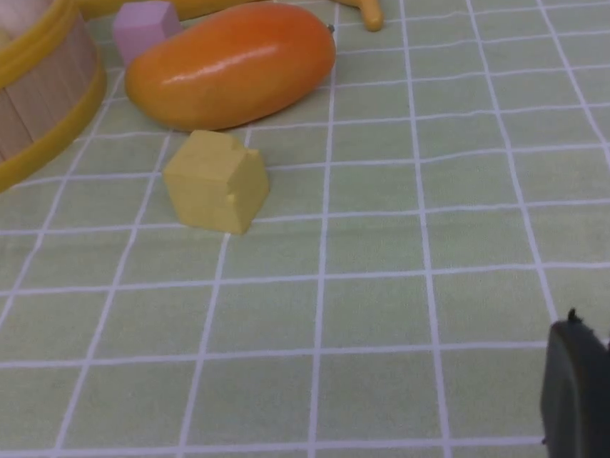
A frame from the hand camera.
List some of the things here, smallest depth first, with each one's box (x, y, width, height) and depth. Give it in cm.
yellow block: [163, 131, 106, 103], 28.8 cm
purple block: [113, 1, 70, 65], 40.1 cm

